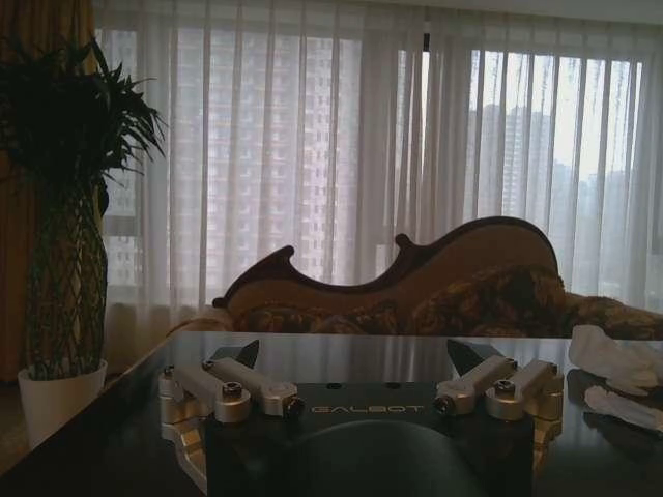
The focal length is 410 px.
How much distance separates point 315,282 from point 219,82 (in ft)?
4.495

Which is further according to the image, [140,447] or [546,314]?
[546,314]

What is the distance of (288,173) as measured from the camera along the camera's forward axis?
97.72 inches

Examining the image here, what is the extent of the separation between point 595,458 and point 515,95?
107.12 inches

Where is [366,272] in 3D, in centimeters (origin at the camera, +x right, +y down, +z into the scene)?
(20.9, 12.6, 255.9)

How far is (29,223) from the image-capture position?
7.289ft

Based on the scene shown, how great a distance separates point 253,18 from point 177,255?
1.480 m

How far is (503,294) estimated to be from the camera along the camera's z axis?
5.702 ft

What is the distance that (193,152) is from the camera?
2.430 meters

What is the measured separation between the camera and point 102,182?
183.7cm

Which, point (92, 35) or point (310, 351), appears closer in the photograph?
point (310, 351)

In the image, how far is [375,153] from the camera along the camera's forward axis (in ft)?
8.283

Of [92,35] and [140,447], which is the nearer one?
[140,447]

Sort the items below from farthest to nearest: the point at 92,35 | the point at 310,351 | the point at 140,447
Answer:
the point at 92,35
the point at 310,351
the point at 140,447

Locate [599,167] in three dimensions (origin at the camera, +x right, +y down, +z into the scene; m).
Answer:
(1.741, -0.557, 2.652)

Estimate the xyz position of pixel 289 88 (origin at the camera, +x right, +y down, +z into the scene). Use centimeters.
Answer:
(-25.9, -98.5, 245.5)

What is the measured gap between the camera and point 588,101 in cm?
262.9

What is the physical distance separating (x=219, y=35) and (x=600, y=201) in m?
2.614

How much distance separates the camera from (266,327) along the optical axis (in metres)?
1.647

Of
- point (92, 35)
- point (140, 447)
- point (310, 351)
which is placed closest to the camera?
point (140, 447)

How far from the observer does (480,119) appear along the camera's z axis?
8.512 ft

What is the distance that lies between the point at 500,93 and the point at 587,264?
1.254 metres

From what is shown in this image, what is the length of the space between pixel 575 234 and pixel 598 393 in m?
2.567
